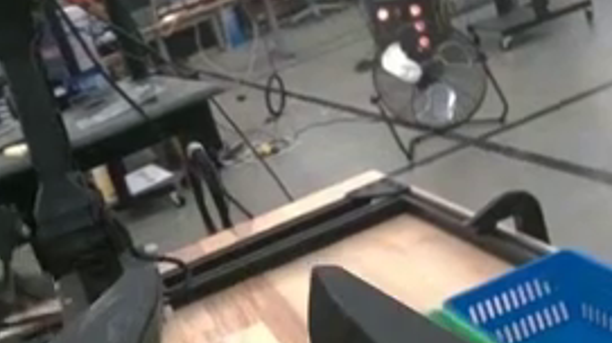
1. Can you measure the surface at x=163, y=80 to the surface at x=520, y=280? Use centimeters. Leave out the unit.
104.7
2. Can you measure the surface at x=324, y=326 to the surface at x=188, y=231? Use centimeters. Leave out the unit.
316.3
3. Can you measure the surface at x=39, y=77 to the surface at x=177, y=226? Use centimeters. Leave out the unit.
259.4
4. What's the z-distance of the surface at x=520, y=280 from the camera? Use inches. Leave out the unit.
23.9
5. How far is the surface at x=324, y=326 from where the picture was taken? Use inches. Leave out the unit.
3.9
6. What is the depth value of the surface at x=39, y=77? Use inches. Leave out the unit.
29.2
